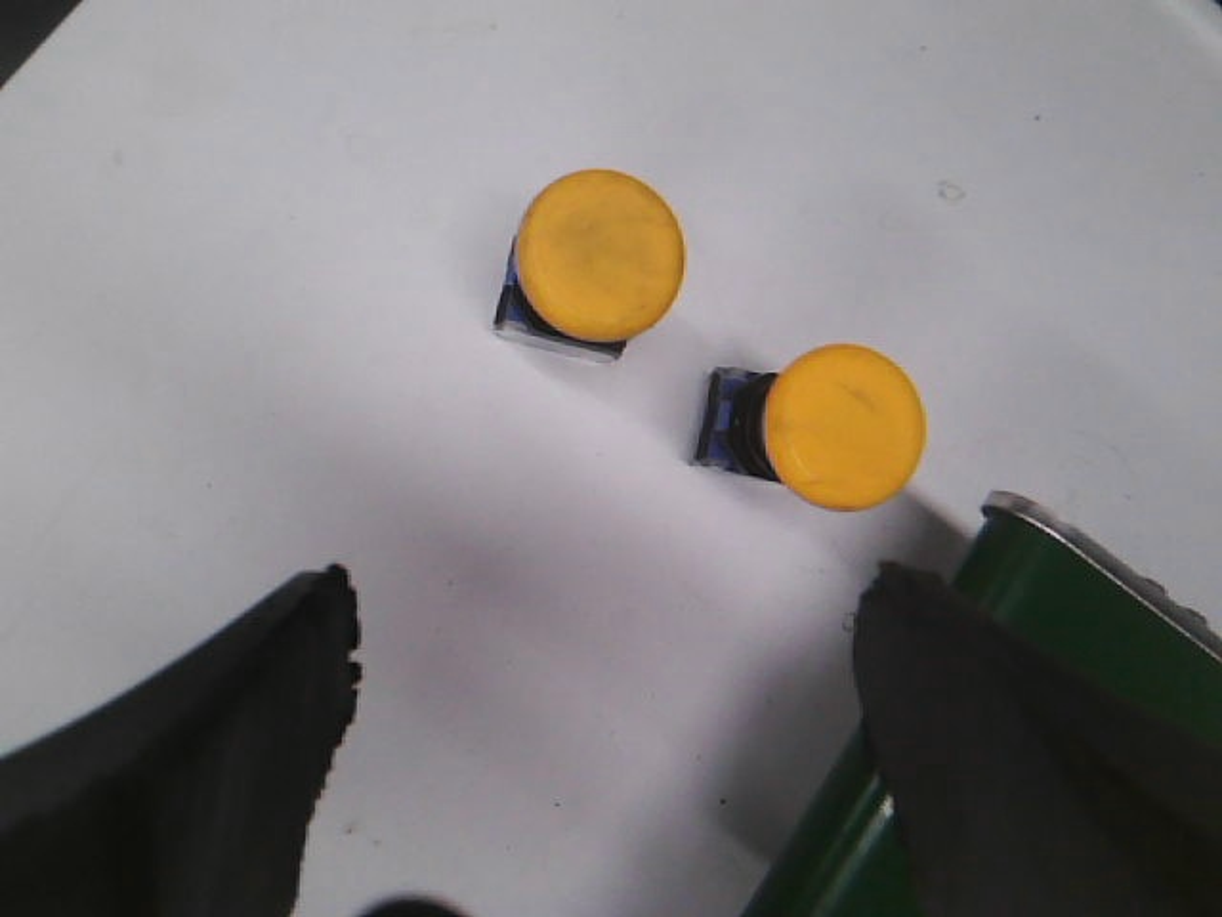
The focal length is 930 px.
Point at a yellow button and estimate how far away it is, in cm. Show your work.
Position in the image: (600, 237)
Opposite edges: (600, 170), (600, 341)
Span in the image = 341 - 170 = 171 px
Actual span ≈ 3.8 cm
Depth = focal length * actual span / span in the image = 930 * 3.8 / 171 = 20.7 cm
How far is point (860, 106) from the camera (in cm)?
30.0
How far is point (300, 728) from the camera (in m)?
0.103
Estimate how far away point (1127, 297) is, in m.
0.312
